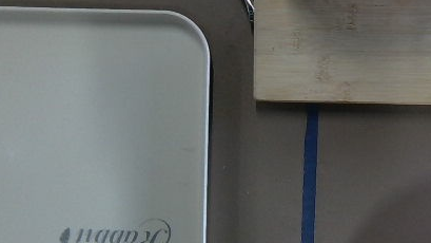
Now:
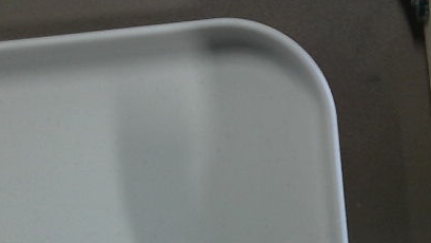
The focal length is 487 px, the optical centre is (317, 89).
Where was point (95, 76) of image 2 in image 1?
[106, 30]
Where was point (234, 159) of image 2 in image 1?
[165, 74]
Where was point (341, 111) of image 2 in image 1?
[215, 59]
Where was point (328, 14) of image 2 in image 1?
[214, 15]
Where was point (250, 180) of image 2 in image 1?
[170, 85]
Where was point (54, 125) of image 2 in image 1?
[84, 50]
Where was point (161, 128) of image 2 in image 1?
[133, 57]
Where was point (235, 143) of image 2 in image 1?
[166, 67]
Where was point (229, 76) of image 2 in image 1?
[167, 37]
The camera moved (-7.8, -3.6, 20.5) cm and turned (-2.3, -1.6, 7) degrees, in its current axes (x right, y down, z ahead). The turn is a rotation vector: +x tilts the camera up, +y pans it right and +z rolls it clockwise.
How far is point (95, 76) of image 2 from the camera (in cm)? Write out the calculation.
Match in image 1: (106, 30)
Lens distortion: small
With the camera's turn undone = (106, 30) rotated by (2.3, 1.6, -7) degrees = (114, 36)
Disparity in y = 36 - 76 = -40 px
Pixels from centre = 36 - 89 = -53 px
Depth = (focal length · move down - pixels from centre · move ahead) / disparity = (487 · (-3.6) - (-53) · 20.5) / (-40) = (-1753.2 - (-1086.5)) / (-40) = -666.7 / (-40) = 16.7 cm
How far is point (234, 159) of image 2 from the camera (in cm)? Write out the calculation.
Match in image 1: (165, 74)
Lens distortion: small
With the camera's turn undone = (165, 74) rotated by (2.3, 1.6, -7) degrees = (178, 72)
Disparity in y = 72 - 159 = -87 px
Pixels from centre = 72 - 89 = -17 px
Depth = (focal length · move down - pixels from centre · move ahead) / disparity = (487 · (-3.6) - (-17) · 20.5) / (-87) = (-1753.2 - (-348.5)) / (-87) = -1404.7 / (-87) = 16.1 cm
